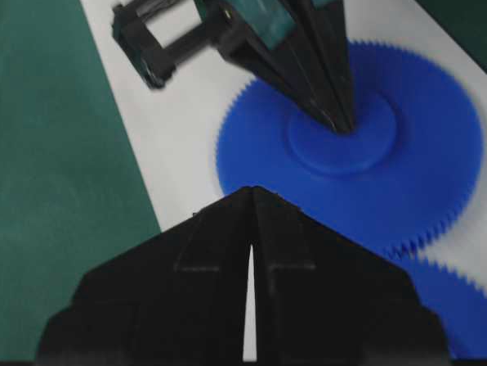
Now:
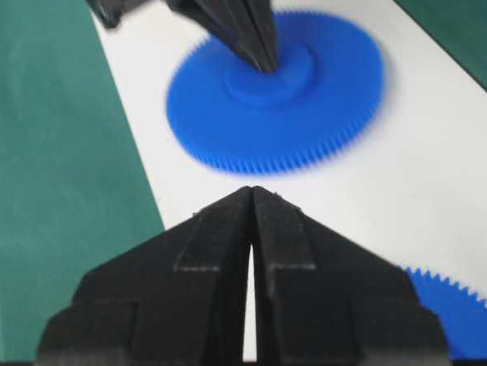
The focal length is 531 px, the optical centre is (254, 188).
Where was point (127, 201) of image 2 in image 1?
[118, 192]
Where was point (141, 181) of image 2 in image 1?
[132, 170]
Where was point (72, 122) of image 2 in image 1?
[59, 108]
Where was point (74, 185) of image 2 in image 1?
[63, 174]
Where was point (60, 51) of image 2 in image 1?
[44, 32]
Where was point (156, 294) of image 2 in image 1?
on the gripper
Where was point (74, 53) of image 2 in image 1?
[60, 35]
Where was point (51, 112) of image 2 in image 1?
[37, 97]
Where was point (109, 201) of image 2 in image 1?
[100, 192]
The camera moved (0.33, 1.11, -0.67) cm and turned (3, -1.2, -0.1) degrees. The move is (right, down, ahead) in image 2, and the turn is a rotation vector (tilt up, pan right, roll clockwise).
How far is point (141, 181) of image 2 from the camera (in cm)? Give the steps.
In image 1: (132, 170)
Lens distortion: small
With the camera's turn undone = (132, 170) rotated by (-3, 1.2, 0.1) degrees = (144, 198)
Parallax in y = 198 - 181 = 17 px
Pixels from centre = 198 - 188 = 10 px
Depth = (focal length · move down - pixels from centre · move ahead) / parallax = (531 · 1.11 - 10 · (-0.67)) / 17 = (589.41 - (-6.7)) / 17 = 596.11 / 17 = 35.1 cm
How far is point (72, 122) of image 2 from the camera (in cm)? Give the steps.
In image 1: (59, 108)
Lens distortion: small
With the camera's turn undone = (59, 108) rotated by (-3, 1.2, 0.1) degrees = (73, 136)
Parallax in y = 136 - 122 = 14 px
Pixels from centre = 136 - 188 = -52 px
Depth = (focal length · move down - pixels from centre · move ahead) / parallax = (531 · 1.11 - (-52) · (-0.67)) / 14 = (589.41 - 34.84) / 14 = 554.57 / 14 = 39.6 cm
